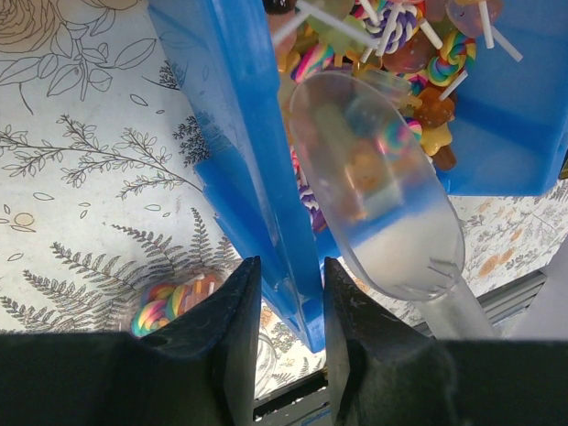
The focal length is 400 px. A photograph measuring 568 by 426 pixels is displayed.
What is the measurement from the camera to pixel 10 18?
0.146m

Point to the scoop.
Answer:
[375, 202]

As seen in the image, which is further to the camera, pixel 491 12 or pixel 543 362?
pixel 491 12

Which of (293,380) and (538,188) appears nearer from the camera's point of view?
(538,188)

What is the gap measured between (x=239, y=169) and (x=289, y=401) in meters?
0.352

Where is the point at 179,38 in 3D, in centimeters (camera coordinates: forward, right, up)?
(14.8, -3.9, 6.5)

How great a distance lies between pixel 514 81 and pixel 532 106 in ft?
0.048

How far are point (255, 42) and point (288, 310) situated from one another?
0.096 m

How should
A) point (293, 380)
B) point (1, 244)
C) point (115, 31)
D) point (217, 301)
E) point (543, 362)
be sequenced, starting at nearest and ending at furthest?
point (543, 362) → point (217, 301) → point (115, 31) → point (1, 244) → point (293, 380)

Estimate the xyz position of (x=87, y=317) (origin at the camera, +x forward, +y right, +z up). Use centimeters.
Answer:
(23.3, -11.5, -6.1)

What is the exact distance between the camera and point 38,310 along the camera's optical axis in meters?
0.214

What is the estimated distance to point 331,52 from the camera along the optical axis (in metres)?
0.179

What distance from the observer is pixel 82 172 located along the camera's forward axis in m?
0.188

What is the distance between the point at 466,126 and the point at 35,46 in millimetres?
210

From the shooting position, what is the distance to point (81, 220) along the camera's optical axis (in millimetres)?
200

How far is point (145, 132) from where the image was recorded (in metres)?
0.193

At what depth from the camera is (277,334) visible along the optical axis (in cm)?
34.6

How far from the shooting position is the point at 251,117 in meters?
0.091
